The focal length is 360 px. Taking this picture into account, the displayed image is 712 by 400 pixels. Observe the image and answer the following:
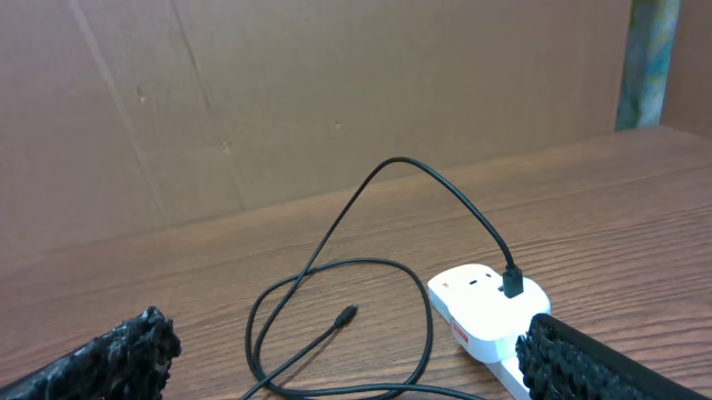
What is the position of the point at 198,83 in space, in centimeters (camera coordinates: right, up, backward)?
(-24.0, 17.9, -56.0)

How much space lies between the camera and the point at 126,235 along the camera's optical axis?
0.652 meters

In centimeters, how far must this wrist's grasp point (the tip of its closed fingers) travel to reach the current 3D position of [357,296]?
29.4

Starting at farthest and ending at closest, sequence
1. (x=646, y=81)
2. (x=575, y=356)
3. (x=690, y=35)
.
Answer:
1. (x=646, y=81)
2. (x=690, y=35)
3. (x=575, y=356)

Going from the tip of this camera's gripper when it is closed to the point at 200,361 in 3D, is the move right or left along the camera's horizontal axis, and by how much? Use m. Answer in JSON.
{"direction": "left", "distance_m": 0.145}

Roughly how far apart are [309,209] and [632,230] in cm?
42.5

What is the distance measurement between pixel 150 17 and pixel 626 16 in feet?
2.350

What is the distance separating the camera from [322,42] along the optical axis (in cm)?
54.5

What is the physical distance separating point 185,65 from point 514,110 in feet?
1.743

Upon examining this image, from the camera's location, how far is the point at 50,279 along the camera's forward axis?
1.828 ft

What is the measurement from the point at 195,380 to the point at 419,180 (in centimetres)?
42.8

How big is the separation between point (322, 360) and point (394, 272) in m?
0.128

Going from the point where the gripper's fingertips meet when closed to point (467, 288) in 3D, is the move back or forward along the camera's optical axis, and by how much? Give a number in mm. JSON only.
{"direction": "forward", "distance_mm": 224}

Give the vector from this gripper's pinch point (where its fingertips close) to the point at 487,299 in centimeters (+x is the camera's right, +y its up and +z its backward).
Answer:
(10.0, -3.9, -17.0)

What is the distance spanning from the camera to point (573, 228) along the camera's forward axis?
40.7 cm

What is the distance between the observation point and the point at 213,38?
21.07 inches

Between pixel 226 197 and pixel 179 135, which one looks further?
pixel 226 197

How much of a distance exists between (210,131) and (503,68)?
0.483 meters

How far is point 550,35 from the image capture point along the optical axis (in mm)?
555

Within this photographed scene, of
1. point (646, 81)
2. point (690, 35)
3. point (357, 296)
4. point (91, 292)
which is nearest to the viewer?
point (357, 296)

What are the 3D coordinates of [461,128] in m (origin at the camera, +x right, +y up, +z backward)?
(0.182, 0.119, -0.608)

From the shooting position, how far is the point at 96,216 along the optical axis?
2.094ft

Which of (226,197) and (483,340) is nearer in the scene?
(483,340)

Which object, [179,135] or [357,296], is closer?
[357,296]

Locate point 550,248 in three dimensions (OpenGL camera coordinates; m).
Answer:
(0.212, -0.053, -0.385)

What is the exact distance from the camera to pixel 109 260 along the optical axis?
57.4 cm

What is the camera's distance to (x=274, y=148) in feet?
1.990
